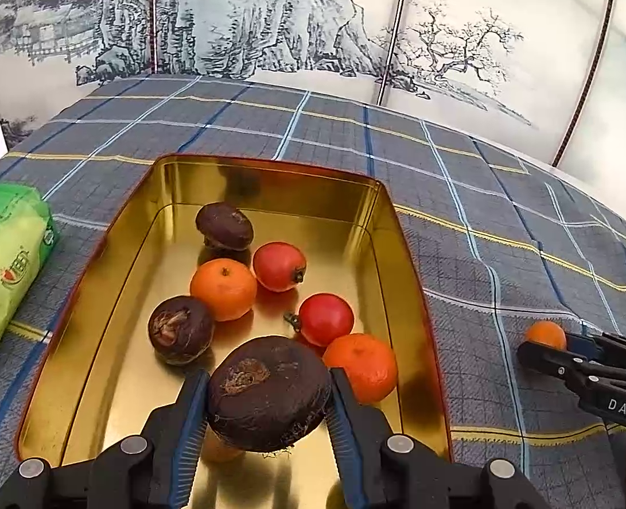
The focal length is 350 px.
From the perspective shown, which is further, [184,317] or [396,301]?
[396,301]

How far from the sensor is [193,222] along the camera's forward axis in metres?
0.264

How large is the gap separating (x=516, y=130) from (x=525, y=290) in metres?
0.612

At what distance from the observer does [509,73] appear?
630mm

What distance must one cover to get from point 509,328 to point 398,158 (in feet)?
0.857

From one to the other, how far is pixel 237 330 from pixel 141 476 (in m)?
0.144

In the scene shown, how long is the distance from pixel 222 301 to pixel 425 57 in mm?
705

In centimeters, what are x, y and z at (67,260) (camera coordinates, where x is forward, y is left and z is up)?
(21.4, 17.9, -0.1)

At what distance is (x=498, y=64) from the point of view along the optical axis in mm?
622

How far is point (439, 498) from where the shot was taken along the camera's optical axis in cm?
5.5

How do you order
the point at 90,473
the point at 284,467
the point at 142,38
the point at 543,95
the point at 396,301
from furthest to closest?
the point at 543,95 → the point at 142,38 → the point at 396,301 → the point at 284,467 → the point at 90,473

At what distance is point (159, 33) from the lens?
578mm

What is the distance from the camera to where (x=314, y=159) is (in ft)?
1.250

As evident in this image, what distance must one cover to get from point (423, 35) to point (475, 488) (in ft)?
2.556

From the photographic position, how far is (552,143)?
2.332ft

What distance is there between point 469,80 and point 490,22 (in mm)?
152

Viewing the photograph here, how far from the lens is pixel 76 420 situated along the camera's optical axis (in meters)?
0.135

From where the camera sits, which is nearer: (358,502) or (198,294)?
(358,502)

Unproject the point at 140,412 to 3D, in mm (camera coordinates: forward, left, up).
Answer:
(151, 87, -80)

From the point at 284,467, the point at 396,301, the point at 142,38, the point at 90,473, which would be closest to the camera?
the point at 90,473

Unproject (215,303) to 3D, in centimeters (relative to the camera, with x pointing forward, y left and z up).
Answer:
(18.5, 5.3, -2.6)

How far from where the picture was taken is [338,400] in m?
0.093
